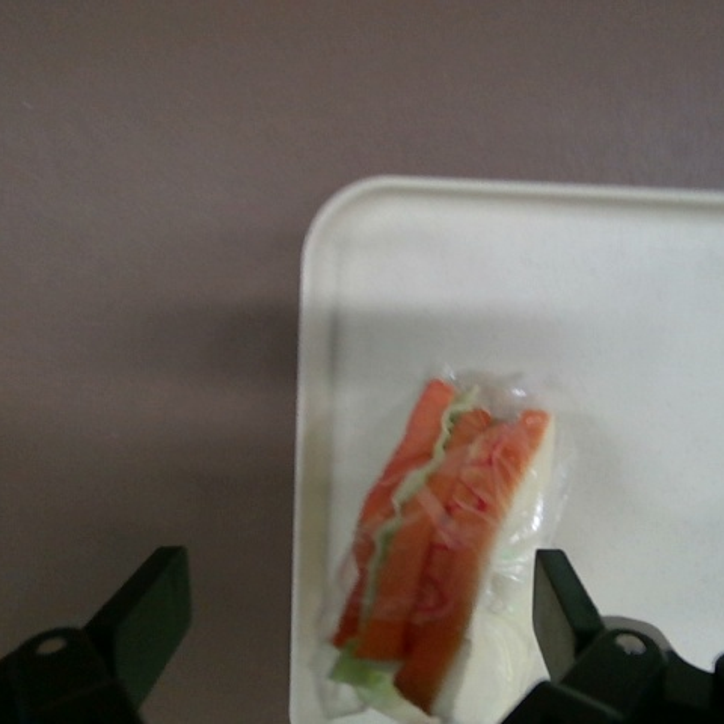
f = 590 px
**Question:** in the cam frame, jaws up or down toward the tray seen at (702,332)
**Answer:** Up

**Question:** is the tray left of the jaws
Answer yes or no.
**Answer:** No

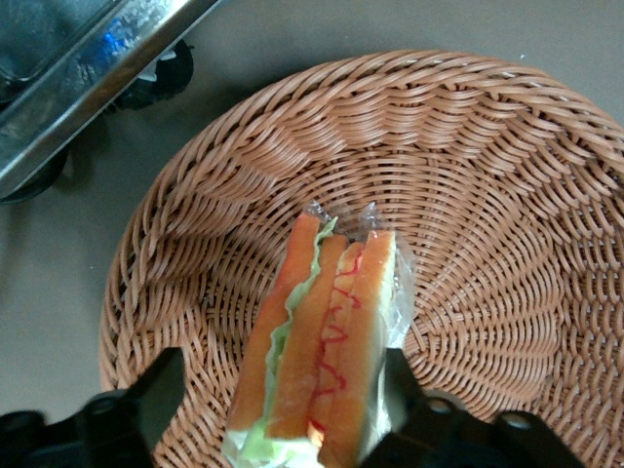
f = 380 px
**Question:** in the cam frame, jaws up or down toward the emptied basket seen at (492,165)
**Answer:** Up

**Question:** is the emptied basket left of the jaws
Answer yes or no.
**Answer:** No

